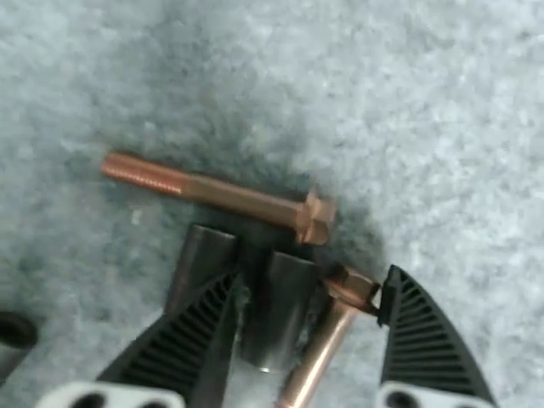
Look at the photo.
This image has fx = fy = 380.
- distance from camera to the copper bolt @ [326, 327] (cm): 12
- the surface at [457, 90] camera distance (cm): 13
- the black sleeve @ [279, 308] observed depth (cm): 12
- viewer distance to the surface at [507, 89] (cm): 13
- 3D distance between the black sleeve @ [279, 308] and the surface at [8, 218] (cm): 9
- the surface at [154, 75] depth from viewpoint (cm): 13
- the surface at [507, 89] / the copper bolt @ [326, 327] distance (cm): 10
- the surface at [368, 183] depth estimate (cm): 13
